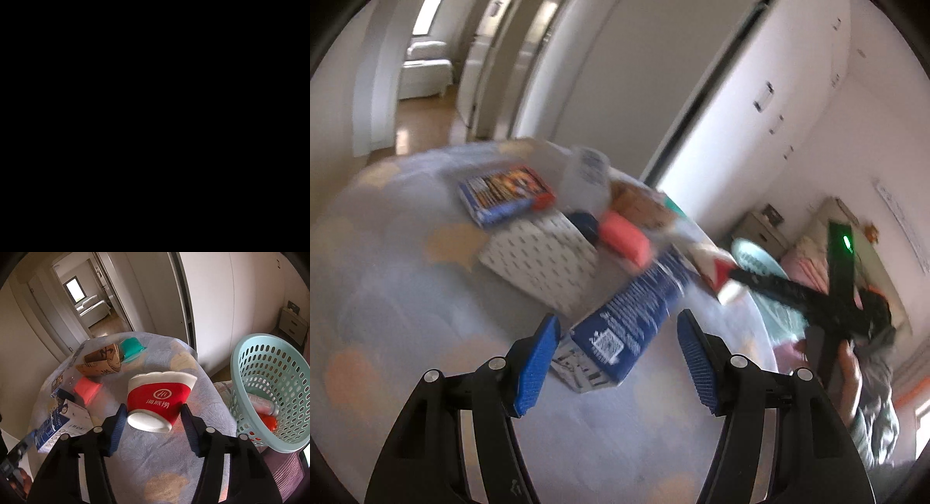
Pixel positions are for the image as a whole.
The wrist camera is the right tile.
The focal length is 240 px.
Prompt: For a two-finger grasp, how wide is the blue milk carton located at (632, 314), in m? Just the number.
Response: 0.035

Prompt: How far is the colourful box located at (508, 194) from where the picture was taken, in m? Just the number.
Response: 0.206

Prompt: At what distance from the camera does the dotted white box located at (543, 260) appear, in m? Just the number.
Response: 0.192

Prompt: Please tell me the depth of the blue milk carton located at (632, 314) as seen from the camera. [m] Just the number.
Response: 0.140

